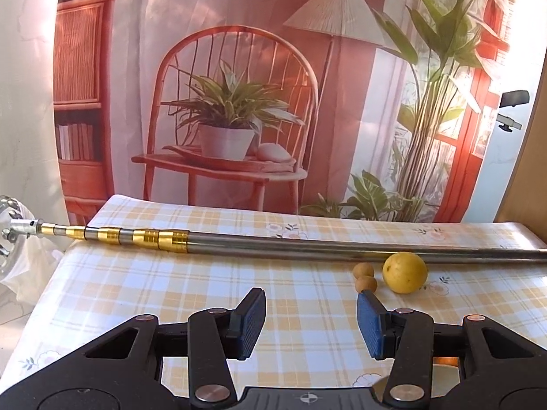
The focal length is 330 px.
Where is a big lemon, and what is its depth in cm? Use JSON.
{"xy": [405, 272], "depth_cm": 39.7}
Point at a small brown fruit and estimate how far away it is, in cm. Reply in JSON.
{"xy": [368, 280], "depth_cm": 40.3}
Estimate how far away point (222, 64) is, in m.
0.70
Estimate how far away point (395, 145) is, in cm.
83.4
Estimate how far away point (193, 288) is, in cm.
37.0
